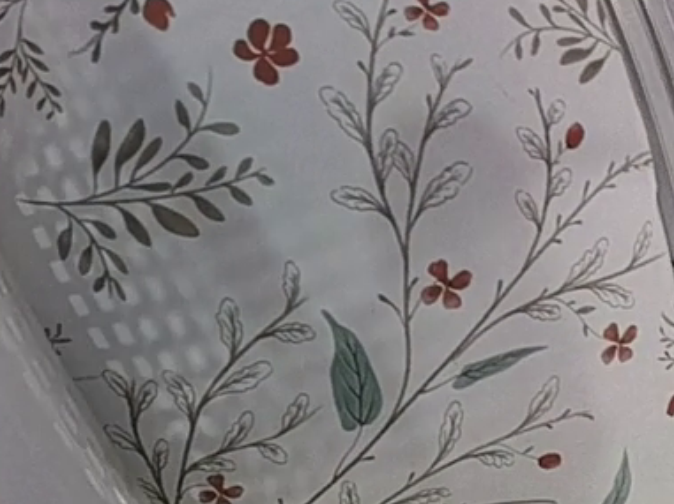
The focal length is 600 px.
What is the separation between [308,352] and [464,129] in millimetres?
74

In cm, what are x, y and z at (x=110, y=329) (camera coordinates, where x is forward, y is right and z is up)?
(15.3, -6.1, -2.1)

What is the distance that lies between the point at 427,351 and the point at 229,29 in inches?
4.03

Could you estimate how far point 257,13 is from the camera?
15.0 centimetres

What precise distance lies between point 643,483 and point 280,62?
0.18 m

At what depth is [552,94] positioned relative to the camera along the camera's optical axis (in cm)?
16.4

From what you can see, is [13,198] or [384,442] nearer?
[13,198]

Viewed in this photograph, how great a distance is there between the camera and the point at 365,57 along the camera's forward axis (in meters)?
0.15

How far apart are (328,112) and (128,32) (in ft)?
0.19

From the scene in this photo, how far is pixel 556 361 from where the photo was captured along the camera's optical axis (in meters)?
0.17

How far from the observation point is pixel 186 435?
15.9cm

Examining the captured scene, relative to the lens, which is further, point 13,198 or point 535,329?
point 535,329

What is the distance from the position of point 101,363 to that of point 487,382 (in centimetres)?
10.9

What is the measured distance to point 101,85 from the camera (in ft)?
0.48

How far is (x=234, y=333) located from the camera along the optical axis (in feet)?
0.52

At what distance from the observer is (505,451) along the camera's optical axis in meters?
0.17

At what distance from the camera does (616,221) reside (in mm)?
171

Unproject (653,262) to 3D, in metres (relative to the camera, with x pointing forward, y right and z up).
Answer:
(0.174, 0.101, -0.004)

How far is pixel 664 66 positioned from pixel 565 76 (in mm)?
38

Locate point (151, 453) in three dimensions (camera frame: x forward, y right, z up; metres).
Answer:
(0.159, -0.051, -0.058)
